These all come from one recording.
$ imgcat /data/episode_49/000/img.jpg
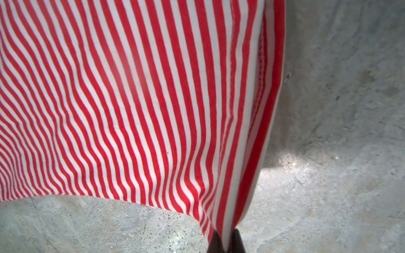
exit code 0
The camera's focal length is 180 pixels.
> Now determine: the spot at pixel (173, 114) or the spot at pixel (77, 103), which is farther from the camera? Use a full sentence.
Between the spot at pixel (77, 103) and the spot at pixel (173, 114), the one that lies farther from the camera is the spot at pixel (77, 103).
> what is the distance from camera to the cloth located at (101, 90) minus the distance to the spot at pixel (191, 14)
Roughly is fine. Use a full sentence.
The front-to-back separation from the spot at pixel (191, 14) back to the cloth located at (101, 90) is 3 centimeters.
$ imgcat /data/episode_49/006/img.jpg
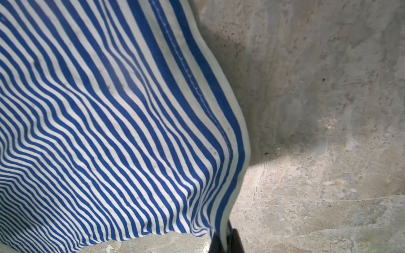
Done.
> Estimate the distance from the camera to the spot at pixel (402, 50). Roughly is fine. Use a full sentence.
The spot at pixel (402, 50) has a depth from the camera of 7 centimeters.
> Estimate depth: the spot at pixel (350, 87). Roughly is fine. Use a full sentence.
The camera is separated from the spot at pixel (350, 87) by 8 centimeters.
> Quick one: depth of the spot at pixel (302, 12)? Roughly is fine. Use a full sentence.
Seen from the camera, the spot at pixel (302, 12) lies at a depth of 8 centimeters.
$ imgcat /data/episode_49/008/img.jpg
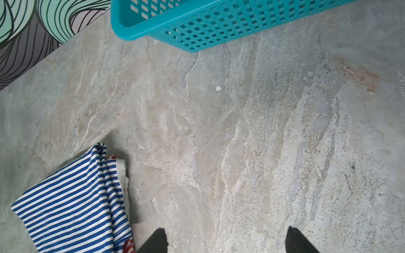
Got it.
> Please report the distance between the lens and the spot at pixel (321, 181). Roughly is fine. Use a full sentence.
In this image, the depth of the spot at pixel (321, 181) is roughly 18 centimeters.
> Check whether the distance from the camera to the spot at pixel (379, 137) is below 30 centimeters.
Yes.
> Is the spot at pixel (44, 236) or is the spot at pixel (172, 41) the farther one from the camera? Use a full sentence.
Between the spot at pixel (44, 236) and the spot at pixel (172, 41), the object deeper in the scene is the spot at pixel (44, 236).
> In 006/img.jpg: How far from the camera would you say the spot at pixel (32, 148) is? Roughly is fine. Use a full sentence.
The image puts the spot at pixel (32, 148) at a depth of 17 centimeters.
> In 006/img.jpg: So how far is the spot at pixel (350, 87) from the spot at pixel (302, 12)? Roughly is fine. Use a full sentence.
The segment joining the spot at pixel (350, 87) and the spot at pixel (302, 12) has a length of 4 centimeters.
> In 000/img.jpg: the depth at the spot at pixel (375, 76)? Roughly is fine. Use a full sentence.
The image puts the spot at pixel (375, 76) at a depth of 8 centimeters.
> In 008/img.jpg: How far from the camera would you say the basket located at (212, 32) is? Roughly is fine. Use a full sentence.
From where the picture was taken, the basket located at (212, 32) is about 23 centimeters away.
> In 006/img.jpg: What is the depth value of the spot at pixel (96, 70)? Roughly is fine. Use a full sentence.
The z-distance from the camera to the spot at pixel (96, 70) is 12 centimeters.
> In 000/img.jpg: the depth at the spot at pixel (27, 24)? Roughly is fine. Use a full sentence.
The estimated depth of the spot at pixel (27, 24) from the camera is 13 centimeters.
